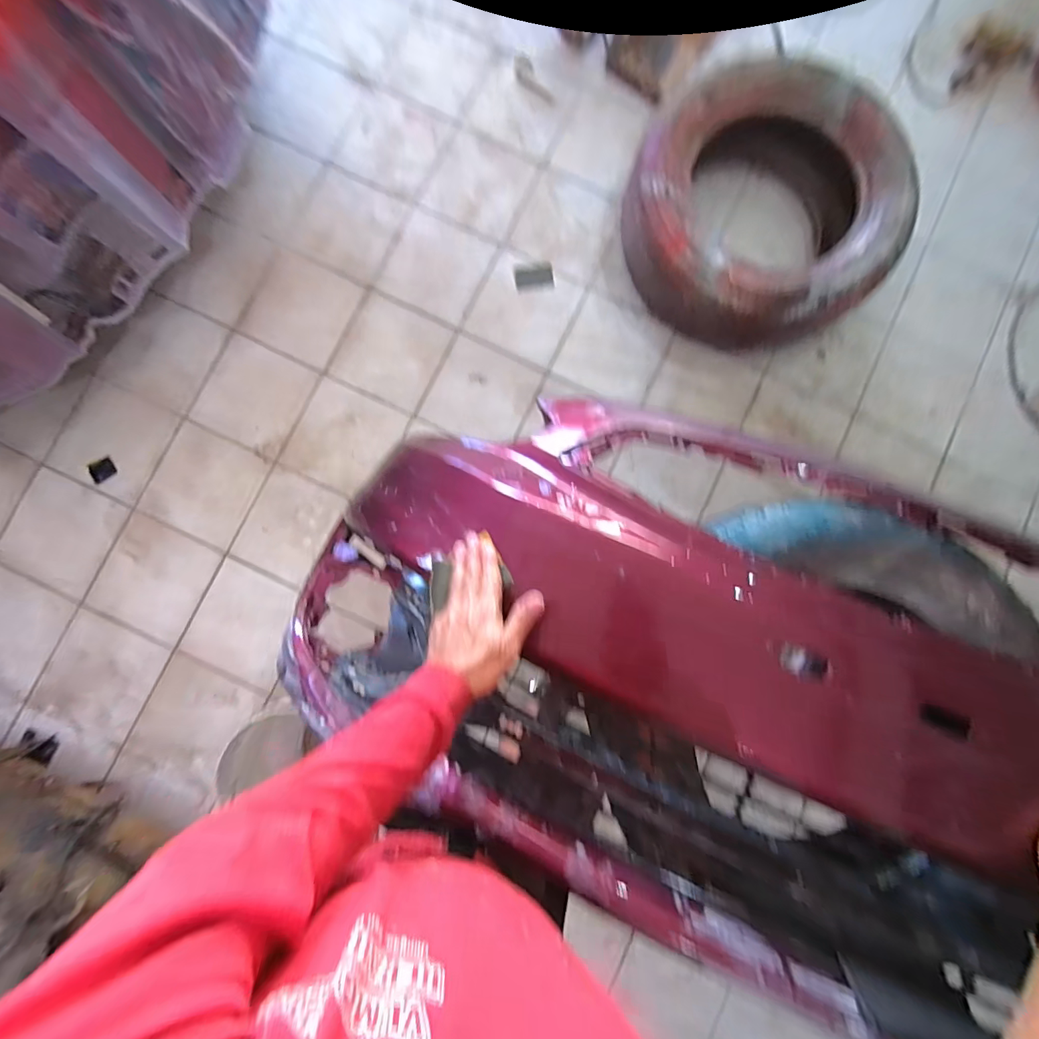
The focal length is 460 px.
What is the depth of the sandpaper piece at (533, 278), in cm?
140.5
